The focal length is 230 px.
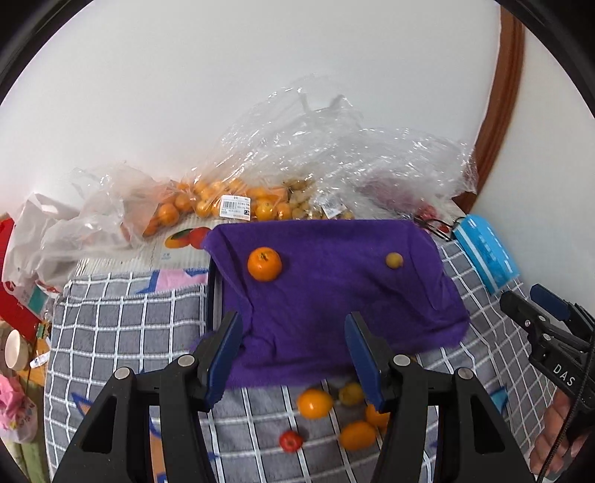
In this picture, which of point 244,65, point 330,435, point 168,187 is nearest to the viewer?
point 330,435

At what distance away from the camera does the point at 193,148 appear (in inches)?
14.10

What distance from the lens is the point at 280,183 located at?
1.235 ft

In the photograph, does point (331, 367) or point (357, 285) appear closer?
point (331, 367)

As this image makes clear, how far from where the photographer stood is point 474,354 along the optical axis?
0.755 ft

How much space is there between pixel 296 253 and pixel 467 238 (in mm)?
335

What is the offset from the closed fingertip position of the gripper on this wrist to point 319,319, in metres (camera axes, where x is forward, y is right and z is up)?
(0.135, 0.032, -0.038)

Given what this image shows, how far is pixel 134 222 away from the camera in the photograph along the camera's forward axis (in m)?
0.258

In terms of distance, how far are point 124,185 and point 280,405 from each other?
1.070 feet

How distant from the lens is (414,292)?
0.300m

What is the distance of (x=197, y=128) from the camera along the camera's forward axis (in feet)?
1.093

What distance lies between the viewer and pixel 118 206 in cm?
22.4

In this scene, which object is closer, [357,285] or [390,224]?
[357,285]

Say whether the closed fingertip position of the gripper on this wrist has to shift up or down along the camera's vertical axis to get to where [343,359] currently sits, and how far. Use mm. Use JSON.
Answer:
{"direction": "down", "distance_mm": 64}

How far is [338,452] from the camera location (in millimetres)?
166

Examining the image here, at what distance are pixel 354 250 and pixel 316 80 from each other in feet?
0.999

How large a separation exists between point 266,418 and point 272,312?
0.125 meters

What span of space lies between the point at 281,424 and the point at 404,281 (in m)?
0.255

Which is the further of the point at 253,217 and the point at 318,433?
the point at 253,217

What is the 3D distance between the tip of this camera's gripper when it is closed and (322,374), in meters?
0.114

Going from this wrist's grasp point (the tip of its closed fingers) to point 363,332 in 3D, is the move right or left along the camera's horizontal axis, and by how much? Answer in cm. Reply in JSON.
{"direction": "right", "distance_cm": 3.0}

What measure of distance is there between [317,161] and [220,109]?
0.193 meters

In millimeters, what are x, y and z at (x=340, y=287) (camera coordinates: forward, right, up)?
(296, 62, -38)

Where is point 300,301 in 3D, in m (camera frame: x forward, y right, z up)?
(0.280, 0.009, -0.053)

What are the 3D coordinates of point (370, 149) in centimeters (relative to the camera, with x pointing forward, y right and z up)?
(30.8, 11.8, 16.6)

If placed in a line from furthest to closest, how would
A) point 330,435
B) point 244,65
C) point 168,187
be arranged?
point 168,187, point 244,65, point 330,435

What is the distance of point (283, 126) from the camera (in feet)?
1.027
